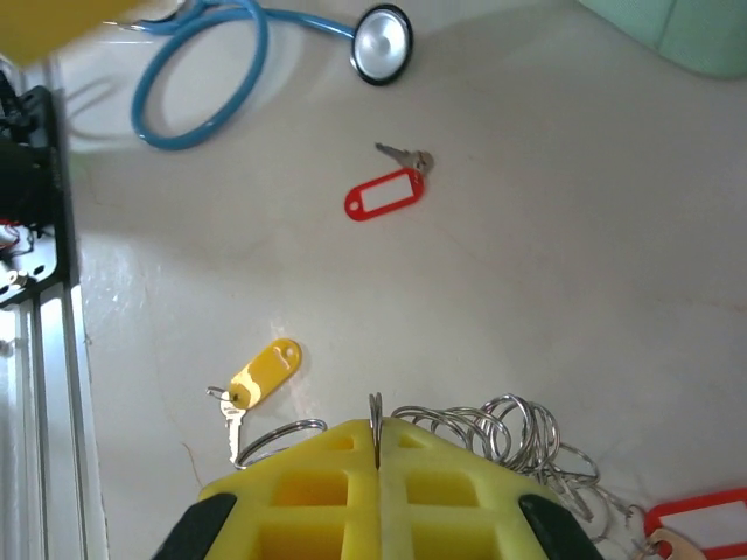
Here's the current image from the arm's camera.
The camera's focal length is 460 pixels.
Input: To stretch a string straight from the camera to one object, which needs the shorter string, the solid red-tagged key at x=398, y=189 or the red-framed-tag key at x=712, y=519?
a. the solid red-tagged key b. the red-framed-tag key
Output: b. the red-framed-tag key
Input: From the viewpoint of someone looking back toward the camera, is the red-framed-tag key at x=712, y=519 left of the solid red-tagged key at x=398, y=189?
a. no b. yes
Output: b. yes
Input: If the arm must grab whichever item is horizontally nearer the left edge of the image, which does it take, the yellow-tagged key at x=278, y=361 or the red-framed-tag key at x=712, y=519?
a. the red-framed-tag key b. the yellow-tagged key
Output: b. the yellow-tagged key
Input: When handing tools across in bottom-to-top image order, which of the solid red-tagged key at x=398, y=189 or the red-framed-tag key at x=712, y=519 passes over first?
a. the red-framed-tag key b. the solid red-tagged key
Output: a. the red-framed-tag key
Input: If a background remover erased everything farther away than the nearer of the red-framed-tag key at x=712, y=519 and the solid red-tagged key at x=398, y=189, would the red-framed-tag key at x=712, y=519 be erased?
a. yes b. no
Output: b. no
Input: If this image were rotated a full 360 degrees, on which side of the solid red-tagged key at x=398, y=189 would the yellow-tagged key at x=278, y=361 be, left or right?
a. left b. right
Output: a. left
